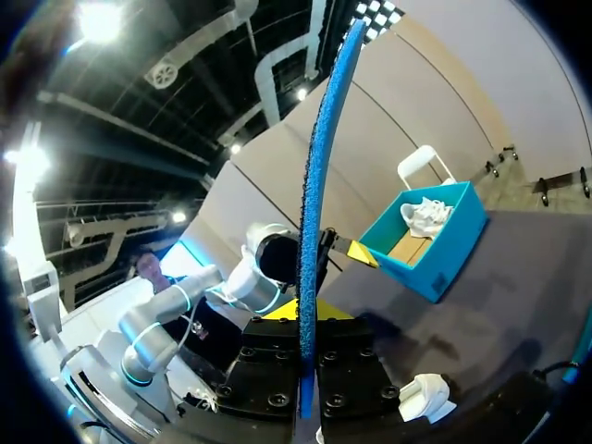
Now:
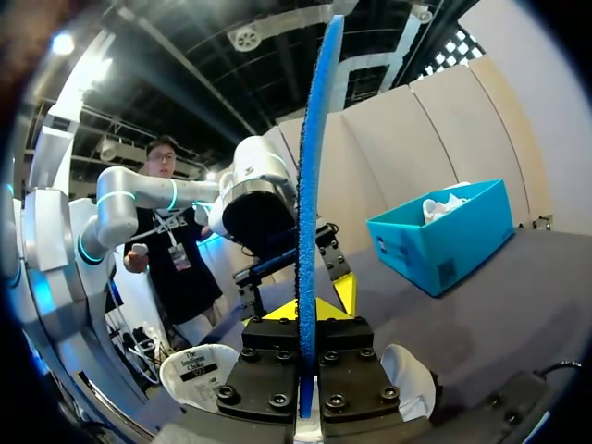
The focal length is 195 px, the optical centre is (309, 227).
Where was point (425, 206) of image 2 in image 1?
[403, 211]
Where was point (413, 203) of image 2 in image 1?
[390, 208]
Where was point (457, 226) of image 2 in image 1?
[440, 250]
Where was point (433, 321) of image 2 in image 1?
[438, 324]
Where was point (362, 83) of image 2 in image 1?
[286, 73]
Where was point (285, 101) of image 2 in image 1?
[220, 118]
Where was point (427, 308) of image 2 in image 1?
[432, 314]
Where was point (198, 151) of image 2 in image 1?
[157, 199]
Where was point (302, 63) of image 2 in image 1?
[225, 77]
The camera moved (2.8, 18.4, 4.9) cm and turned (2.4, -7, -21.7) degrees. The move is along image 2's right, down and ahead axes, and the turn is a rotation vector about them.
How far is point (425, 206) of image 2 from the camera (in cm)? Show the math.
Same point in image 1: (403, 211)
Lens distortion: too large to triangulate
Depth ≈ 55.6 cm
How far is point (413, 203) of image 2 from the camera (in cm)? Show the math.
Same point in image 1: (390, 208)
Lens distortion: too large to triangulate
Depth ≈ 63.3 cm
